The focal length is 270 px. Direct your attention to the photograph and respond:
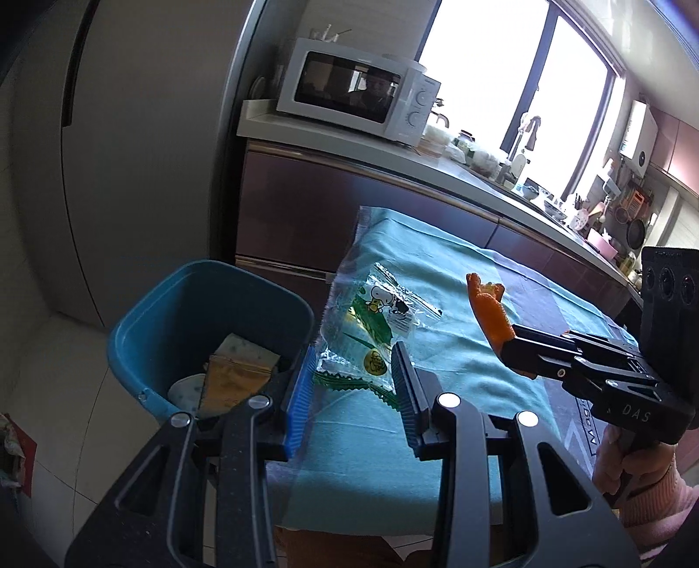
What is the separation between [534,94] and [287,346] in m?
1.71

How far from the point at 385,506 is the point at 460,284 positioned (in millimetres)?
286

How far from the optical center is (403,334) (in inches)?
5.69

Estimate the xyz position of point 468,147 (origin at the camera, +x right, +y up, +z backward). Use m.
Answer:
(0.546, 0.636, -1.072)

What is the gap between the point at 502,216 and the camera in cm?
71.0

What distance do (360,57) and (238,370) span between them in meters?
0.80

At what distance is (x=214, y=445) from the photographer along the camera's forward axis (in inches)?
2.48

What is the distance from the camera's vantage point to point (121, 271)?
0.57 metres

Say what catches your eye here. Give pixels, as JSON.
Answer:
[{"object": "tiled floor", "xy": [57, 385]}]

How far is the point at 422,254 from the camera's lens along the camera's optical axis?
0.38m

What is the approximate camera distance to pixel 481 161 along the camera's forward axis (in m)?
1.07

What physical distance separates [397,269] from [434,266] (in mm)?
71

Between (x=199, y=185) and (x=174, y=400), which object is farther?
(x=199, y=185)

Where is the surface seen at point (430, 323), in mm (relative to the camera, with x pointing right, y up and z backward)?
(80, -42, -265)

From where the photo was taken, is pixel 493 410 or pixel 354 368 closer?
pixel 354 368

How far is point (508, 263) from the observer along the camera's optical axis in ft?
1.57

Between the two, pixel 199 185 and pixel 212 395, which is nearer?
pixel 212 395

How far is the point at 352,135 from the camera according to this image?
24.93 inches
